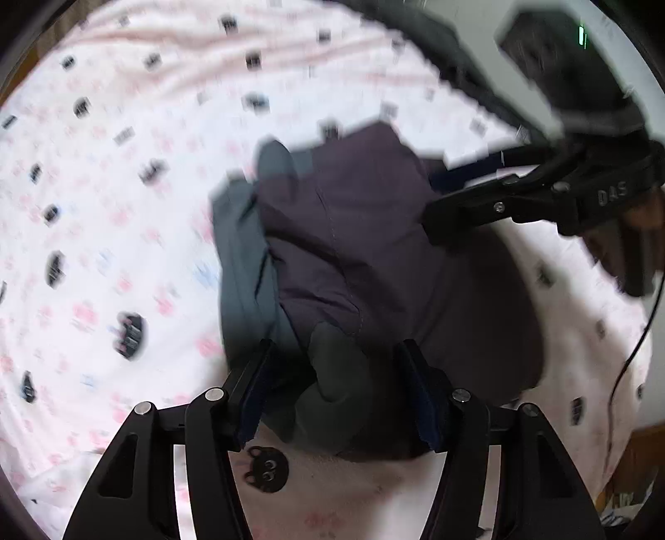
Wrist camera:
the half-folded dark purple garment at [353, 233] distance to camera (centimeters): 13.5
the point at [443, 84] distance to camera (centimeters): 36.4
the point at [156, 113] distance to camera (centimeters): 23.3
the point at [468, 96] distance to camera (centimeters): 36.2
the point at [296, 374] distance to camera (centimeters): 11.6
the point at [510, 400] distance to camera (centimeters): 12.3
